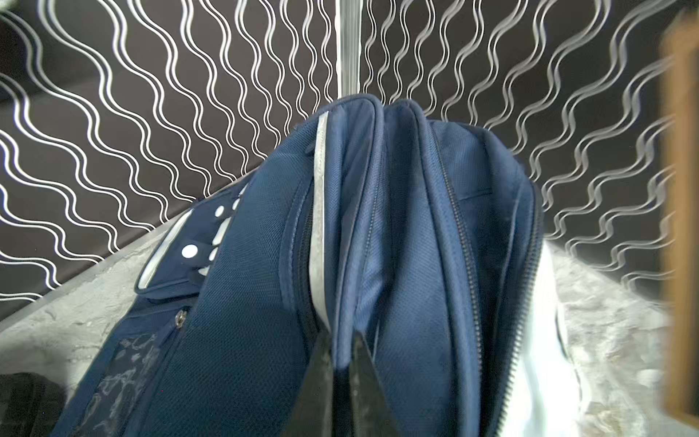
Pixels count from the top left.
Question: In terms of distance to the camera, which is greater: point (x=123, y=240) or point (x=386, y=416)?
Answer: point (x=123, y=240)

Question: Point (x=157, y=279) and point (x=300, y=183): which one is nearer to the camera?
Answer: point (x=300, y=183)

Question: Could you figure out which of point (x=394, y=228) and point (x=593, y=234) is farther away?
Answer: point (x=593, y=234)

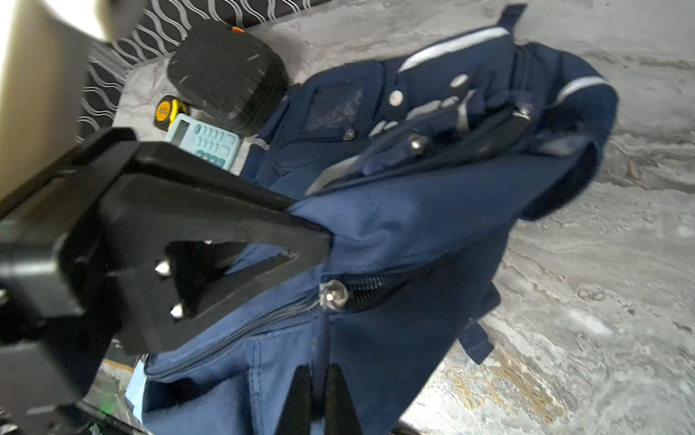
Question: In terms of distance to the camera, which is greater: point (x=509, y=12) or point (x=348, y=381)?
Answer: point (x=509, y=12)

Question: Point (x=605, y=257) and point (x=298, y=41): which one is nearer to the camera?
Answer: point (x=605, y=257)

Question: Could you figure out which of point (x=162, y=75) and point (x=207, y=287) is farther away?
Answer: point (x=162, y=75)

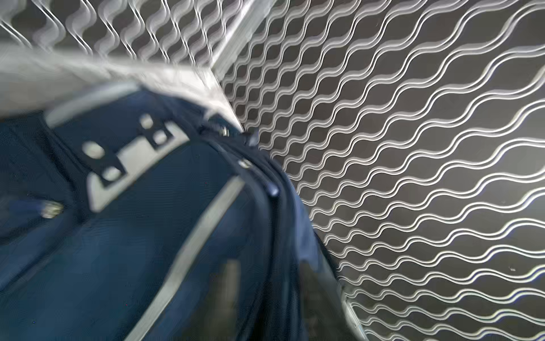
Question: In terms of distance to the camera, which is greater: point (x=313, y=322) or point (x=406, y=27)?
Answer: point (x=406, y=27)

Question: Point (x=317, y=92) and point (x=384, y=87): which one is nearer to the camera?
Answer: point (x=384, y=87)

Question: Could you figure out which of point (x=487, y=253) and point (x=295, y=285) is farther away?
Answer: point (x=487, y=253)

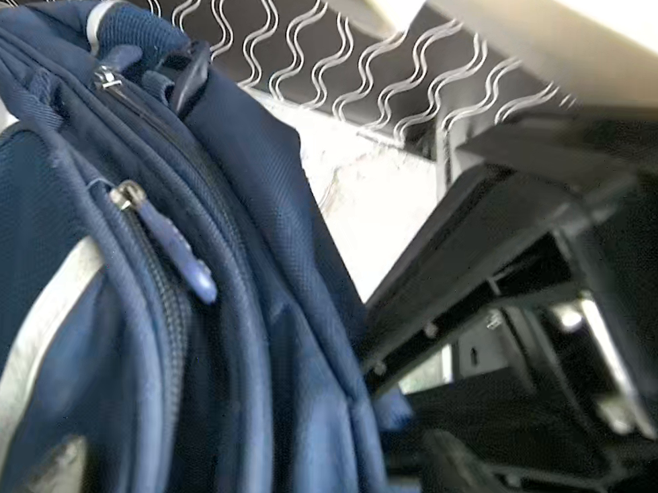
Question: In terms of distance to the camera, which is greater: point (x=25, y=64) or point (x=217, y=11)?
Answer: point (x=217, y=11)

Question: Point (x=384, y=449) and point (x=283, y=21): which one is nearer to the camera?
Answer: point (x=384, y=449)

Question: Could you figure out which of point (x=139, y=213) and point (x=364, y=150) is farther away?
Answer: point (x=364, y=150)

